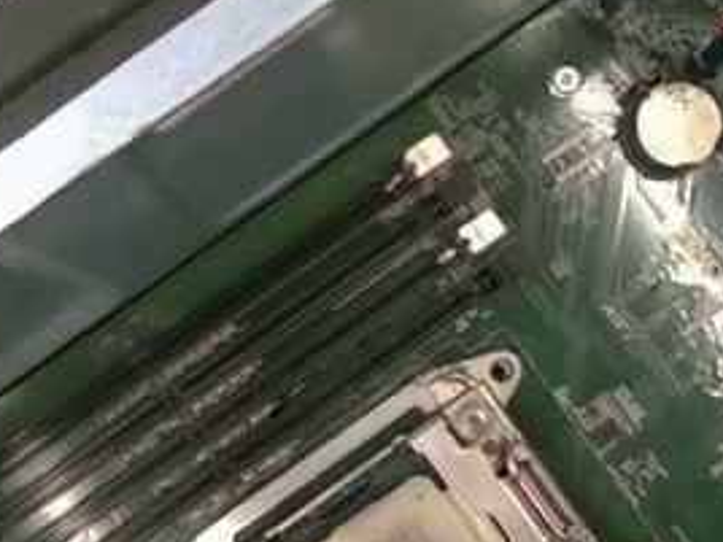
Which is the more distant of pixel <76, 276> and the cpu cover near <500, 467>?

cpu cover near <500, 467>

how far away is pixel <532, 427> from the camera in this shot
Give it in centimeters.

25.0

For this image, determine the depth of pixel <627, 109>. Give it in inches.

10.1

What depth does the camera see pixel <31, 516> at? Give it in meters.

0.240

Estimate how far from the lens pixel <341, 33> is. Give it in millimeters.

166

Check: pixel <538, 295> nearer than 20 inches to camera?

yes

